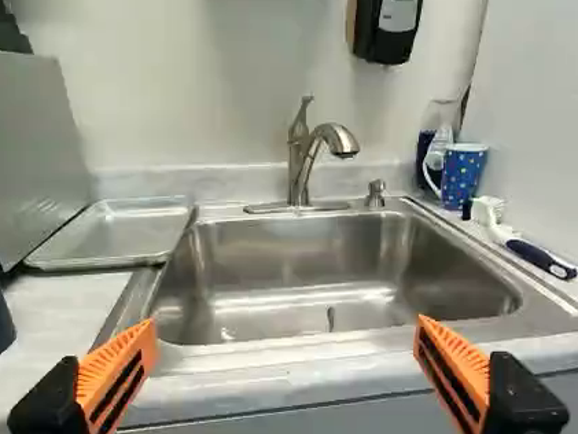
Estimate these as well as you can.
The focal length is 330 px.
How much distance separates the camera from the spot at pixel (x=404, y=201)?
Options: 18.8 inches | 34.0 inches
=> 34.0 inches
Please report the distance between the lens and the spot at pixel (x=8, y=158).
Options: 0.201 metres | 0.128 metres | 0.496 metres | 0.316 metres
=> 0.496 metres
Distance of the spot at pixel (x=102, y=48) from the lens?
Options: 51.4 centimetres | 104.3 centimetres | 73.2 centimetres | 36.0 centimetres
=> 73.2 centimetres
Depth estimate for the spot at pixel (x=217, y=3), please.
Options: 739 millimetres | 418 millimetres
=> 739 millimetres
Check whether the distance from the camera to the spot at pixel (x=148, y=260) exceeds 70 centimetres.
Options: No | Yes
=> No
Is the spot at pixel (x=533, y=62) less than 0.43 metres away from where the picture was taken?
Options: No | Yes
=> No
